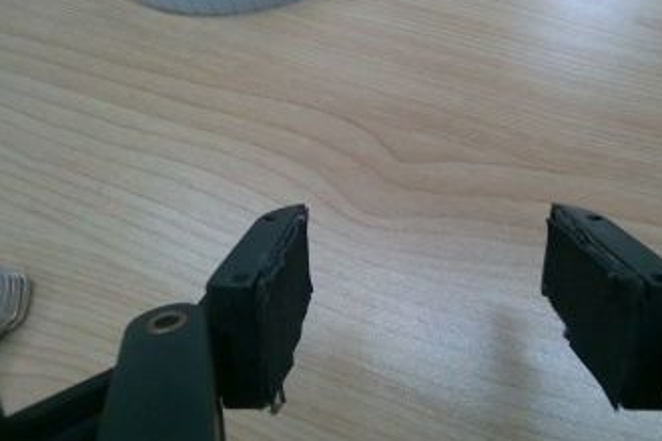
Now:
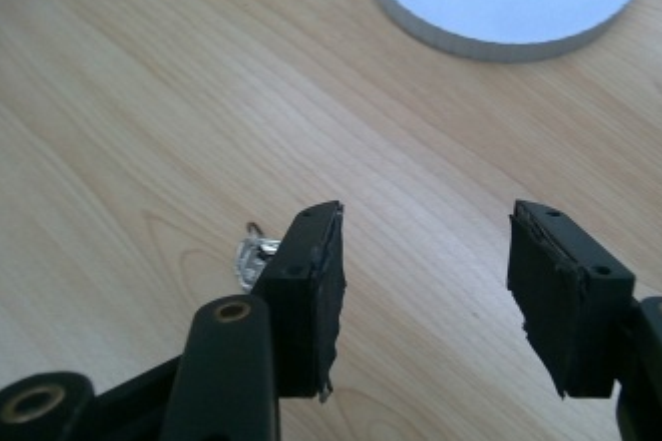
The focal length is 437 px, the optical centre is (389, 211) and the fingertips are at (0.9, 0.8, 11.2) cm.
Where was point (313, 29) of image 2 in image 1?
[52, 35]
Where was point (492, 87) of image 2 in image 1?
[266, 30]
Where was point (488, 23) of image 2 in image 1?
out of view
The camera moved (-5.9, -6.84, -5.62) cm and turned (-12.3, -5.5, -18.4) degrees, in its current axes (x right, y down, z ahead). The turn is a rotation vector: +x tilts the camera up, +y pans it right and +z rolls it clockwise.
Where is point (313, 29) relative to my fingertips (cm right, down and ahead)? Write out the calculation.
Same point in image 1: (52, 35)
Lens distortion: small
Without the rotation = (52, 35) rotated by (12.3, 5.5, 18.4) degrees = (163, -173)
Disparity in y = -173 - 29 = -202 px
Pixels from centre = -173 - 211 = -384 px
Depth = (focal length · move down - pixels from centre · move ahead) / disparity = (437 · (-6.84) - (-384) · (-5.62)) / (-202) = (-2989.08 - 2158.08) / (-202) = -5147.16 / (-202) = 25.5 cm
Right of the camera = (x - centre x) · depth / focal length = (313 - 389) · 25.5 / 437 = -4.4 cm
Down from the camera = (y - centre y) · depth / focal length = (29 - 211) · 25.5 / 437 = -10.6 cm
From the fingertips = (right, down, depth) - fingertips = (-4.4, -10.6, 25.5) - (0.9, 0.8, 11.2) = (-5.3, -11.4, 14.3) cm
Is that point where the fingertips would close? no
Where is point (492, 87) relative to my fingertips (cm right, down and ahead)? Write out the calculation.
Same point in image 1: (266, 30)
Lens distortion: small
Without the rotation = (266, 30) rotated by (12.3, 5.5, 18.4) degrees = (383, -115)
Disparity in y = -115 - 87 = -202 px
Pixels from centre = -115 - 211 = -326 px
Depth = (focal length · move down - pixels from centre · move ahead) / disparity = (437 · (-6.84) - (-326) · (-5.62)) / (-202) = (-2989.08 - 1832.12) / (-202) = -4821.2 / (-202) = 23.9 cm
Right of the camera = (x - centre x) · depth / focal length = (492 - 389) · 23.9 / 437 = 5.6 cm
Down from the camera = (y - centre y) · depth / focal length = (87 - 211) · 23.9 / 437 = -6.8 cm
From the fingertips = (right, down, depth) - fingertips = (5.6, -6.8, 23.9) - (0.9, 0.8, 11.2) = (4.7, -7.6, 12.7) cm
Is that point where the fingertips would close? no
